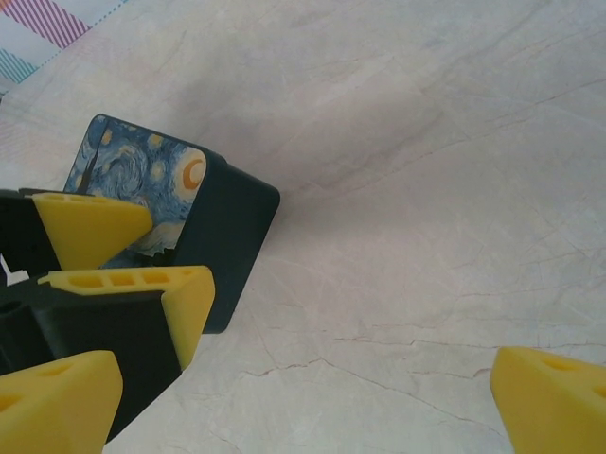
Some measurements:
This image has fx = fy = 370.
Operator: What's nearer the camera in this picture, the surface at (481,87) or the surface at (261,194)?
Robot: The surface at (481,87)
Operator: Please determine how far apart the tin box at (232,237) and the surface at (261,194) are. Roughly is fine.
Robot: 4 centimeters
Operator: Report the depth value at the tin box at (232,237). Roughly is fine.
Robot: 26 centimeters
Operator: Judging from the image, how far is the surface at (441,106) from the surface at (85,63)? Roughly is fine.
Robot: 53 centimeters
